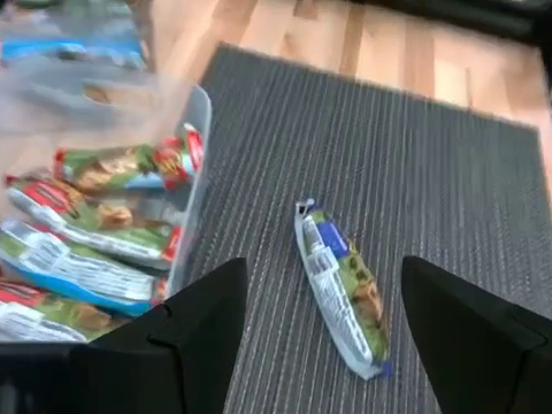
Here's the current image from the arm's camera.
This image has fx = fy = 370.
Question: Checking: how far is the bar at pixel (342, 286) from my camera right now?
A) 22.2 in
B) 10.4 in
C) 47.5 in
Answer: B)

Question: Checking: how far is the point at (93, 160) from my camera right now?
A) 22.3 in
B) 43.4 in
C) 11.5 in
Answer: C)

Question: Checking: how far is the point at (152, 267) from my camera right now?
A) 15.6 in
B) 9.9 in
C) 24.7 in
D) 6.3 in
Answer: B)

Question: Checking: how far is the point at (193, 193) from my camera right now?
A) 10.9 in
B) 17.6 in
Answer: A)

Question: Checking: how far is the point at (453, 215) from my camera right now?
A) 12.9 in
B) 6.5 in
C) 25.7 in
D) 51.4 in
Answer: A)

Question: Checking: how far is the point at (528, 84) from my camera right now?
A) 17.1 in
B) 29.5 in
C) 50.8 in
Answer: A)

